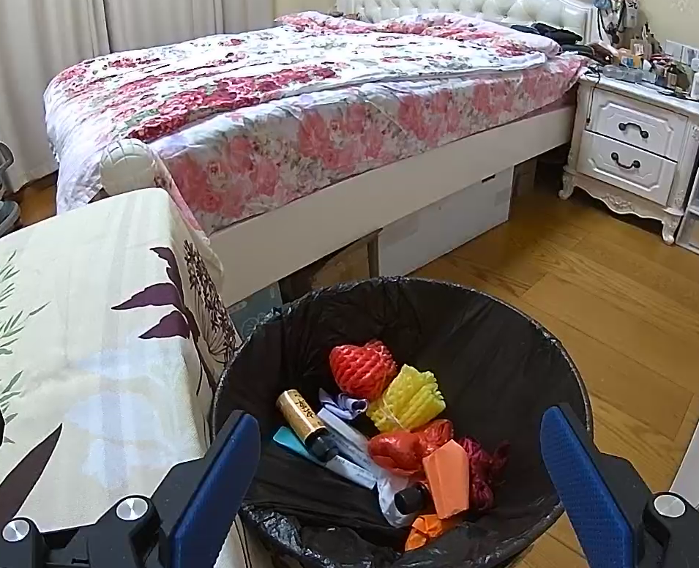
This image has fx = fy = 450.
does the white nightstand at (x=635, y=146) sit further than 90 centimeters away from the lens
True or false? true
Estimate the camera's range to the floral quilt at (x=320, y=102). Relative to the camera, the floral quilt at (x=320, y=102) sits at a depth of 85.7 centimeters.
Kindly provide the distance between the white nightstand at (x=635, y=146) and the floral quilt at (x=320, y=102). Measured point to point, the white nightstand at (x=635, y=146) and the floral quilt at (x=320, y=102) are 127.1 centimeters apart.
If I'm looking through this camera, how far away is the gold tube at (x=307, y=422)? Measured from the camera, the gold tube at (x=307, y=422) is 36.1 centimeters away.
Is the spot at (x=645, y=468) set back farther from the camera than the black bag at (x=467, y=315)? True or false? true
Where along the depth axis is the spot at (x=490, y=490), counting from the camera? Looking through the camera, the spot at (x=490, y=490) is about 30.8 centimeters away.
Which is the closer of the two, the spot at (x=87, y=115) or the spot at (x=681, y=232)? Between the spot at (x=681, y=232) and the spot at (x=87, y=115), the nearer to the camera turns out to be the spot at (x=87, y=115).
